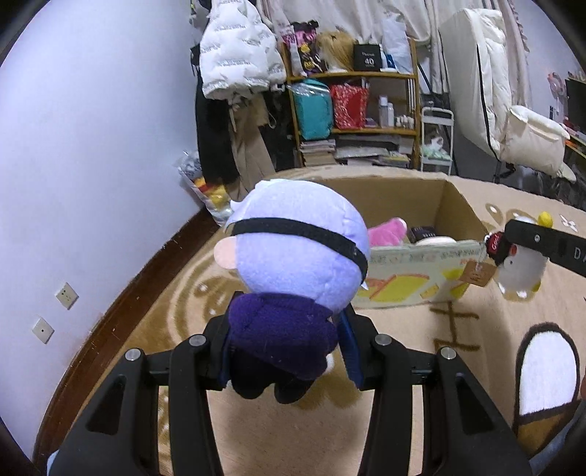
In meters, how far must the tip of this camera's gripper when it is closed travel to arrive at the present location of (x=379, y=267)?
0.121

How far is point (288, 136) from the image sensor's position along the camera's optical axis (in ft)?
4.031

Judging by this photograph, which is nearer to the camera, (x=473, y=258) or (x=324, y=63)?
(x=473, y=258)

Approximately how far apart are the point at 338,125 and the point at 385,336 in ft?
4.005

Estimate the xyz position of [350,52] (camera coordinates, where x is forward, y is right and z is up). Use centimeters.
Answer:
(84.3, 31.5, 96.6)

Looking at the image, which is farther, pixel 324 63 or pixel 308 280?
pixel 324 63

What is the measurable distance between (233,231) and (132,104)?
1.166m

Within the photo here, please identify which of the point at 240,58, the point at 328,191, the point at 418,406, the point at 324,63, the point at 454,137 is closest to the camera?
the point at 328,191

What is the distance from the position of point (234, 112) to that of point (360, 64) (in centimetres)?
70.0

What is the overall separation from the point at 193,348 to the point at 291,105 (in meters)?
1.227

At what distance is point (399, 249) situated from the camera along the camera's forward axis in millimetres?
192

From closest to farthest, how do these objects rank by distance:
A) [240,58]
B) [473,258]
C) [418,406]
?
1. [418,406]
2. [473,258]
3. [240,58]

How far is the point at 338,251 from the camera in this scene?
0.268 ft

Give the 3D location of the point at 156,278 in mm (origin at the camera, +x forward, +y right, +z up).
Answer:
(1030, -698, -208)

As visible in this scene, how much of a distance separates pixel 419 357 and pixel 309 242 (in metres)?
0.063

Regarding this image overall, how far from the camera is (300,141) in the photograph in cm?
116.7

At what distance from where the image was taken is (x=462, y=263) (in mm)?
199

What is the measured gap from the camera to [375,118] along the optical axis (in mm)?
1127

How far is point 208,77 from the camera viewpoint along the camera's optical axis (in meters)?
0.681

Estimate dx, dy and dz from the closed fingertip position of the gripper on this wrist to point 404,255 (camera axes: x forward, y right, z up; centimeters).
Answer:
(6.7, 11.0, 1.9)

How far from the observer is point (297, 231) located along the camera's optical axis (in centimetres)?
8.2

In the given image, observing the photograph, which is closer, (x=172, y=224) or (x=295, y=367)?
(x=295, y=367)

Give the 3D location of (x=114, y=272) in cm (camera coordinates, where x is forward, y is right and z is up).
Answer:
(80.7, -81.2, -15.4)

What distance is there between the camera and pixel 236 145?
109.2 centimetres

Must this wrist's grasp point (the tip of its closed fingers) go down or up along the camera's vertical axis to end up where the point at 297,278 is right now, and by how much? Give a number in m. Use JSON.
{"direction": "up", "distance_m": 0.021}

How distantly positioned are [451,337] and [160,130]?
4.346ft

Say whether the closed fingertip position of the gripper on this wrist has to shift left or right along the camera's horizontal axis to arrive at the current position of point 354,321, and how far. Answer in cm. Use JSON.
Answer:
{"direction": "right", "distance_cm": 2.7}
